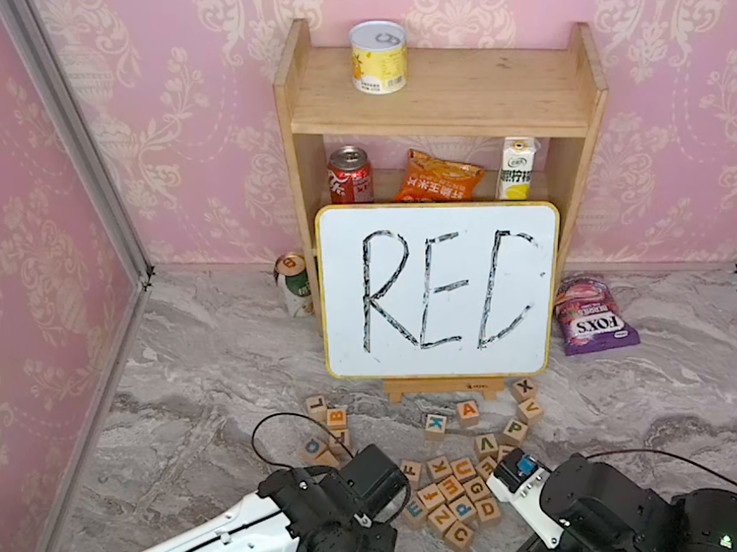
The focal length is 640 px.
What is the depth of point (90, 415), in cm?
108.6
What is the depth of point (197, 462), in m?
0.976
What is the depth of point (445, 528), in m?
0.878
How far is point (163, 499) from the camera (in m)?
0.941
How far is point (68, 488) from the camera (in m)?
1.001
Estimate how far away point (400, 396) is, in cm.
103.9
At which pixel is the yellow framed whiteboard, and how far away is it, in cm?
(469, 301), 95.5 cm
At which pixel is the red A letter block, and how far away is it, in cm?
(466, 412), 99.4 cm
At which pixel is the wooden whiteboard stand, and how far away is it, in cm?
(490, 388), 100.9 cm
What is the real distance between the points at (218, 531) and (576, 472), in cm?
30.1
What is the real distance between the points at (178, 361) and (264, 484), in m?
0.590
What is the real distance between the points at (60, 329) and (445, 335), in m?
0.607
